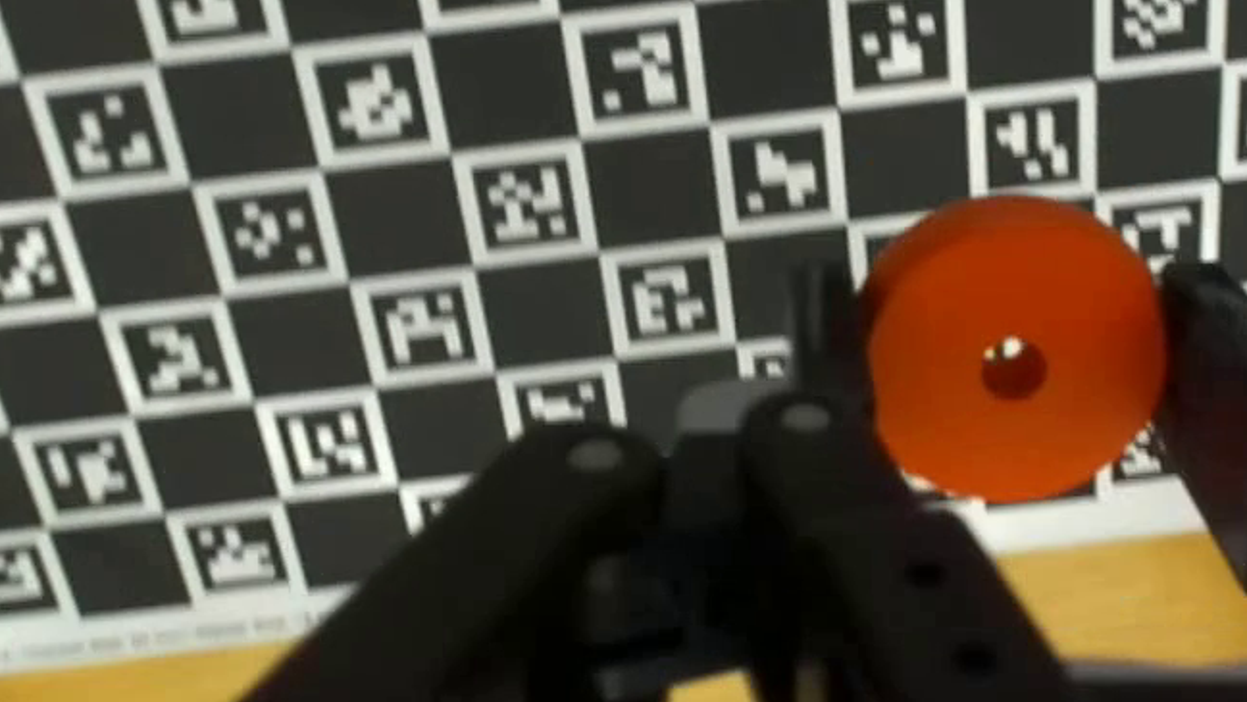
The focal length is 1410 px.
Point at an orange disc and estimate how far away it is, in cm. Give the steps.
Pixel: (1020, 349)
Edges: (1015, 199), (1015, 499)
Span in pixels = 499 - 199 = 300 px
True span: about 3.7 cm
Distance = focal length * true span / span in pixels = 1410 * 3.7 / 300 = 17.4 cm
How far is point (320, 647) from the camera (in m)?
0.095
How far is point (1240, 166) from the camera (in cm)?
22.6
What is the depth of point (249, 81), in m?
0.211
